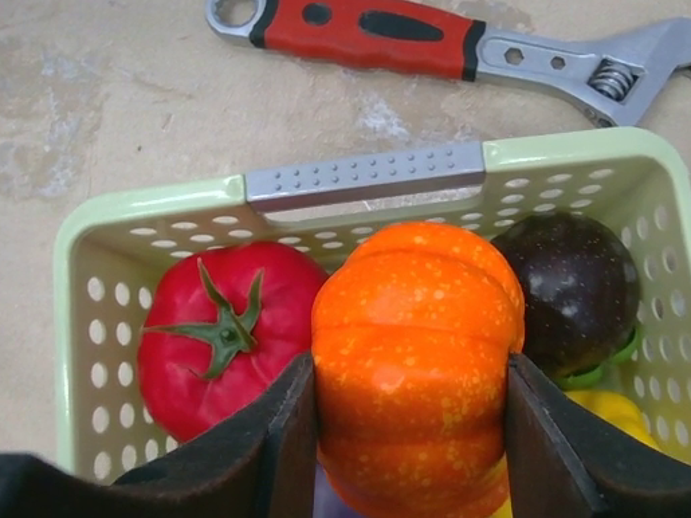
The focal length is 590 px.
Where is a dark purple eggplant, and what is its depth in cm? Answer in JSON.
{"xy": [568, 256], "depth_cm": 20.5}
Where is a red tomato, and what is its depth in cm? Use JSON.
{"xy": [228, 333], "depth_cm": 19.6}
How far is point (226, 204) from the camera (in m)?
0.194
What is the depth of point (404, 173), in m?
0.194
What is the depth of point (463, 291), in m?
0.138
